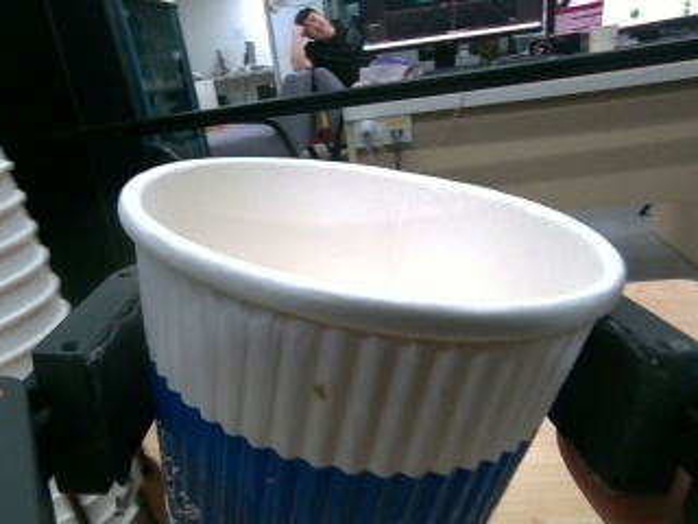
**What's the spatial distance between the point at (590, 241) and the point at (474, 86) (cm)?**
Around 106 cm

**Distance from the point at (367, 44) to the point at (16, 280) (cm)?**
Around 167 cm

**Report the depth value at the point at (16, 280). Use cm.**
Around 19 cm

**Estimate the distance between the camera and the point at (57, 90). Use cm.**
Around 114 cm

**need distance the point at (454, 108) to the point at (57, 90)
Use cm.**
Around 108 cm

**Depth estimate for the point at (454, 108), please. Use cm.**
Around 141 cm

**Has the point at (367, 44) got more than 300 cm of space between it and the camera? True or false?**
False

